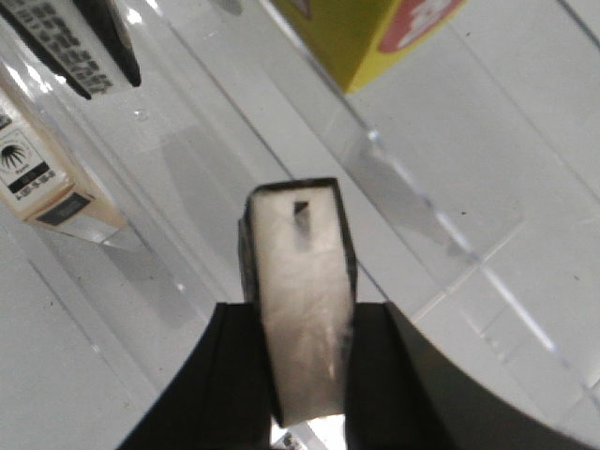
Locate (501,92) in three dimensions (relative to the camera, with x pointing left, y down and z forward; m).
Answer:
(-0.127, -0.076, 0.290)

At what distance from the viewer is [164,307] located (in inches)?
9.72

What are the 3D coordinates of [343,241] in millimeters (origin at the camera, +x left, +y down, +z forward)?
(-10, 6, 97)

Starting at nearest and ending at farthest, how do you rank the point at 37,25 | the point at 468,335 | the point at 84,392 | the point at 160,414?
the point at 160,414 → the point at 37,25 → the point at 84,392 → the point at 468,335

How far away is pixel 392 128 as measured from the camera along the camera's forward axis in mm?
277

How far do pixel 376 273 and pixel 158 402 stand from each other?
197 millimetres

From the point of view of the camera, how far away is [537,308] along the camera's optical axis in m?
0.273

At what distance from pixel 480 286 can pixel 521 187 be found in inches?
2.61

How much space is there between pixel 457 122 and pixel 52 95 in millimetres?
231

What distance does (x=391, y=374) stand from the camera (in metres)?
0.088

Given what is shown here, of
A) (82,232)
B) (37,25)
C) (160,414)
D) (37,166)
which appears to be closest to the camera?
(160,414)

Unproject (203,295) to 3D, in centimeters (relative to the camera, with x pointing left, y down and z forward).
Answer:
(5.0, 4.4, 25.0)

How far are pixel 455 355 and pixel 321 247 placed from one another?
0.659 feet

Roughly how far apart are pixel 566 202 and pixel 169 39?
256mm

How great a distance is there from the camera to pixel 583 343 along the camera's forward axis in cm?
27.4

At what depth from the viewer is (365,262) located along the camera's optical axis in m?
0.264

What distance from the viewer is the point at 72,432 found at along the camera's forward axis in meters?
0.234

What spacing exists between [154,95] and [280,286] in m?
0.199

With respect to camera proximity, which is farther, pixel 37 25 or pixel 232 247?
pixel 232 247

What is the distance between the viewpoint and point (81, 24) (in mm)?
140

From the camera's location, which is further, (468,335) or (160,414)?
(468,335)

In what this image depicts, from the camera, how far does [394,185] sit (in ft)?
0.896

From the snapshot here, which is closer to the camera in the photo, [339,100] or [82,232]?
[82,232]
